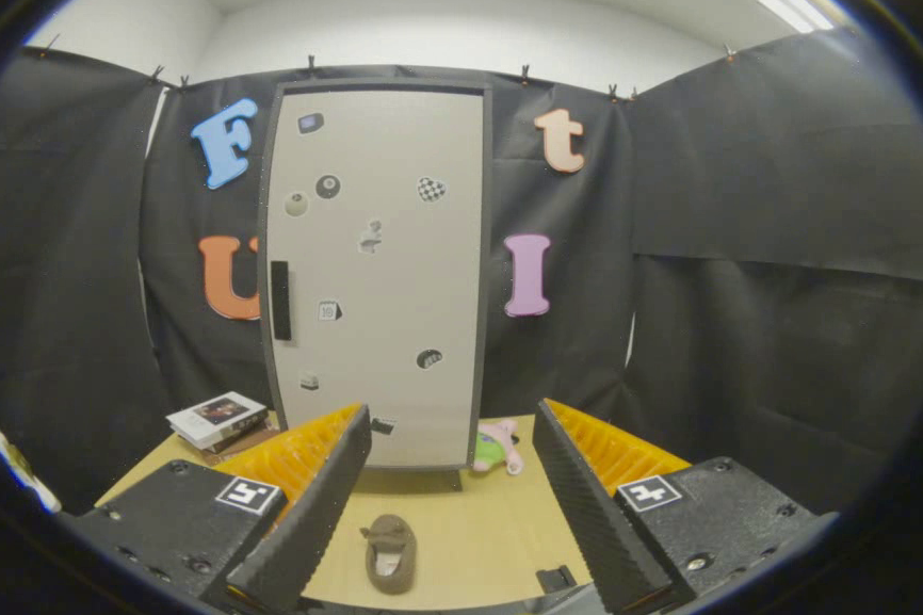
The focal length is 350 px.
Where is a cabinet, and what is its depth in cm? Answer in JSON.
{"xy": [379, 280], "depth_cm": 55.1}
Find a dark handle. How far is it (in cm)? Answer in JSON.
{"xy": [278, 301], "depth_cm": 52.9}
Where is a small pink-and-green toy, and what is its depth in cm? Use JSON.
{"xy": [496, 449], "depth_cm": 76.5}
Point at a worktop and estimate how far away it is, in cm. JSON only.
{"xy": [486, 536], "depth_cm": 48.6}
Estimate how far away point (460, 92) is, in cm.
52.9
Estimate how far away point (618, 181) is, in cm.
118.1
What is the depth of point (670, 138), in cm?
95.5
